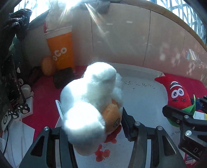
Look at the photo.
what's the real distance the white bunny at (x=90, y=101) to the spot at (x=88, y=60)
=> about 26.5 cm
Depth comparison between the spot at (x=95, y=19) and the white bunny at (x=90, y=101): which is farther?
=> the spot at (x=95, y=19)
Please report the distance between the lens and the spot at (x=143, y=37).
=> about 20.9 cm
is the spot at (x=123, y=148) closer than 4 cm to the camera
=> no
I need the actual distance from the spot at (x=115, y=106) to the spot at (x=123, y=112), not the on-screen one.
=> about 4.3 cm
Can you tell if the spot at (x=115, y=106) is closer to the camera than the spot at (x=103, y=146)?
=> yes
